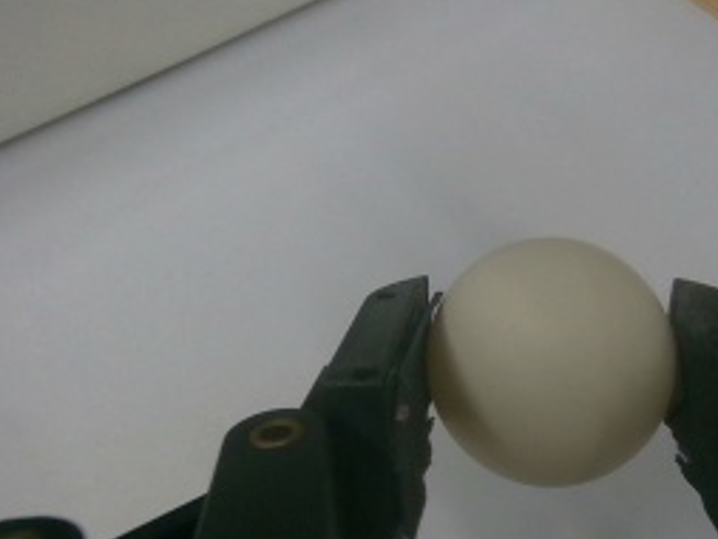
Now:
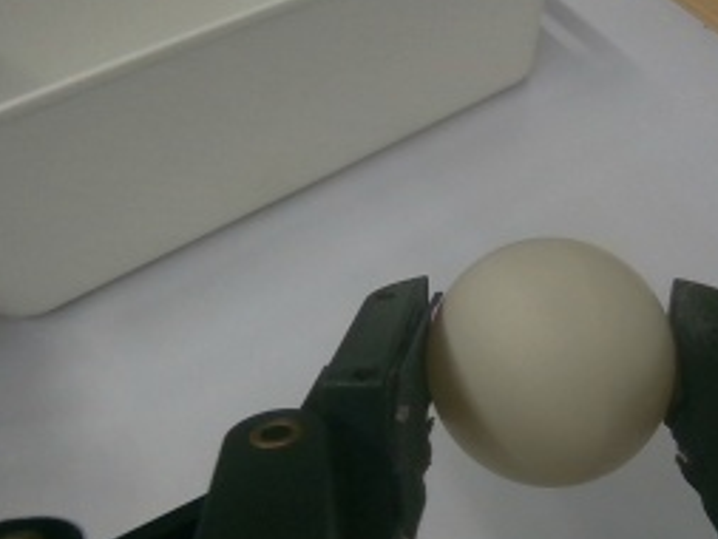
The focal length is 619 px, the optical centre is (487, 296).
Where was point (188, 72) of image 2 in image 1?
out of view
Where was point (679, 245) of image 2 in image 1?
[538, 118]
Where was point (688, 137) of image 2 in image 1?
[550, 20]
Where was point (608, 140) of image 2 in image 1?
[471, 24]
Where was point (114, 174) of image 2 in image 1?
out of view
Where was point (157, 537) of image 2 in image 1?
on the gripper
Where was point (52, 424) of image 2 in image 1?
out of view
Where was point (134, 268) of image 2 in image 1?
out of view
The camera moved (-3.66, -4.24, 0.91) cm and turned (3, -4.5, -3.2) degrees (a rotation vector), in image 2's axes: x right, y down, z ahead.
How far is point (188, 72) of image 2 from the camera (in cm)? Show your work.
Same point in image 1: out of view, so can't triangulate
Depth by eye ≈ 20.0 cm
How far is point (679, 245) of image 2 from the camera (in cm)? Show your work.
Same point in image 1: (538, 118)
Lens distortion: small
Without the rotation = (538, 118) rotated by (-3, 4.5, 3.2) degrees = (595, 155)
Disparity in y = 155 - 245 = -90 px
Pixels from centre = 155 - 296 = -141 px
Depth = (focal length × move down - pixels from centre × move ahead) / disparity = (619 × (-4.24) - (-141) × 0.91) / (-90) = (-2624.56 - (-128.31)) / (-90) = -2496.25 / (-90) = 27.7 cm
